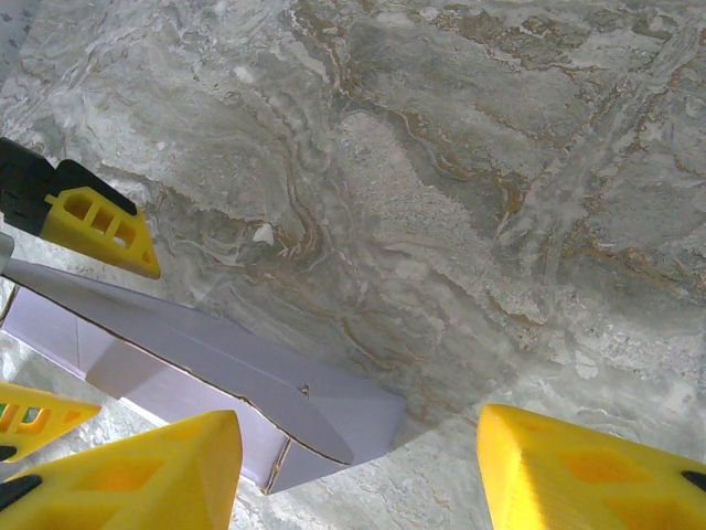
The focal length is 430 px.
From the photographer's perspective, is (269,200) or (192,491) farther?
(269,200)

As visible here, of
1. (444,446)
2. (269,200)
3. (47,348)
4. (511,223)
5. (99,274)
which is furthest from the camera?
(99,274)

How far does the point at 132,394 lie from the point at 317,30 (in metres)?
0.36

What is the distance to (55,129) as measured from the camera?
20.93 inches

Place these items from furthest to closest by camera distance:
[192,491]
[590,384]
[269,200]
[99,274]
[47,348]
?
[99,274], [269,200], [590,384], [47,348], [192,491]

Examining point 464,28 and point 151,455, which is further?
point 464,28

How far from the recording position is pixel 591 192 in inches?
10.93

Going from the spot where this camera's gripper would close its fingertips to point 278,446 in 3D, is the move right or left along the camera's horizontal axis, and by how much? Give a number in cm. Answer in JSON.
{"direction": "left", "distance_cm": 3.0}

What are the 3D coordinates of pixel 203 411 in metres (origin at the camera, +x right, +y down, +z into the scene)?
(-0.062, 0.060, 0.176)

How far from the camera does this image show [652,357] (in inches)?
9.53

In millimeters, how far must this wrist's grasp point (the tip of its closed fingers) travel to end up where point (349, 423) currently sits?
132

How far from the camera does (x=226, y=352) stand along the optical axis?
0.684 ft

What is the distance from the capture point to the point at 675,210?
0.26 meters

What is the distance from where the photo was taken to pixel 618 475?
6.8 centimetres

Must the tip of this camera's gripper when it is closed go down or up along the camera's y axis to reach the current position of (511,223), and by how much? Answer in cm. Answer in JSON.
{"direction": "up", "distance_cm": 6.4}

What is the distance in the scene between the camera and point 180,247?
0.40 meters

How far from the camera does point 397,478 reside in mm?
276

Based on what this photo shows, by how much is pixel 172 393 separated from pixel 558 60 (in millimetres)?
330

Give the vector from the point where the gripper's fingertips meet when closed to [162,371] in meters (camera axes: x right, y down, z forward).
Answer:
(-0.085, 0.011, 0.093)

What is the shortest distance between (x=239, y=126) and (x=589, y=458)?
0.41 m

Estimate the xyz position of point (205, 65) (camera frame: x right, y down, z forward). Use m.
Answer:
(-0.159, -0.213, 0.456)

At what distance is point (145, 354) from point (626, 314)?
10.31 inches

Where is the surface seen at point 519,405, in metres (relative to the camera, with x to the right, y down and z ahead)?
(0.100, 0.085, 0.261)

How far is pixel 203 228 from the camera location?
1.297 feet

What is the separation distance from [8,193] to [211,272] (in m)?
0.21

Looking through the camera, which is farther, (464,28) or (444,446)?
(464,28)

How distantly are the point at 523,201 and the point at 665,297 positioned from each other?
3.98 inches
